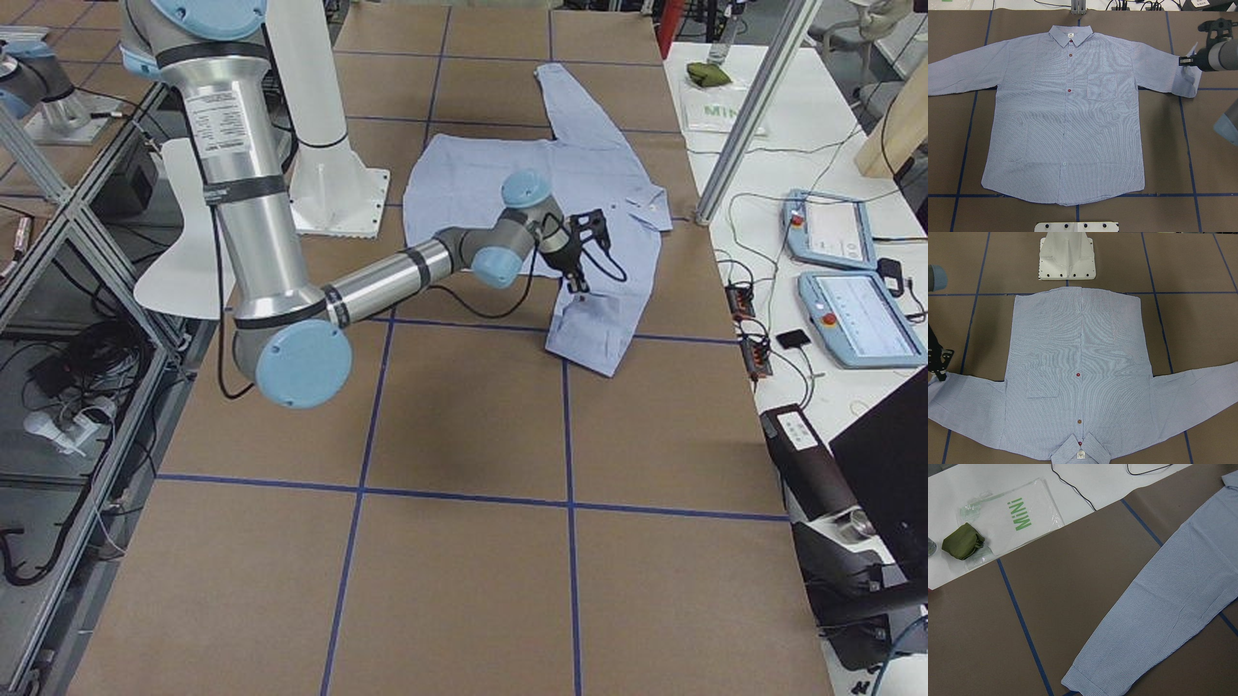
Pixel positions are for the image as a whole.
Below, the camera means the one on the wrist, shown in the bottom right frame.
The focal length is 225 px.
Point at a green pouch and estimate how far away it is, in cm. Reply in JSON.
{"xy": [962, 543], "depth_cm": 75.0}
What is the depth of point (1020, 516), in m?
0.831
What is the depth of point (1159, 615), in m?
0.507
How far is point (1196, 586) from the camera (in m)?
0.525
